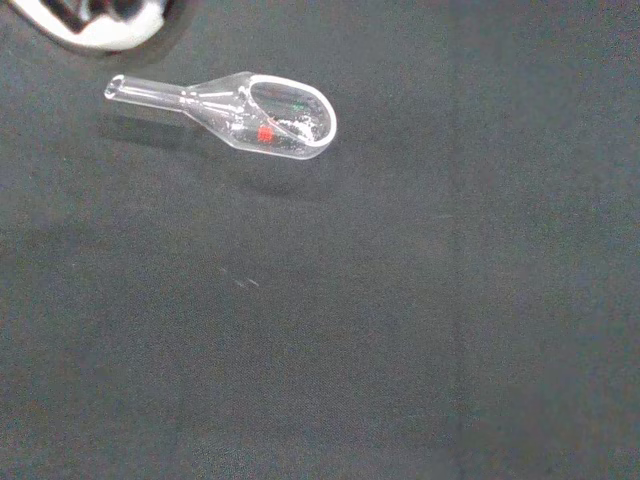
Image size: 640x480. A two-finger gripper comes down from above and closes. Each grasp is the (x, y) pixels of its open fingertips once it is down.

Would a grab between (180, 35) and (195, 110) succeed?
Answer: No

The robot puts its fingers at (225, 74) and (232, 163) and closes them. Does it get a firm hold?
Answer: Yes

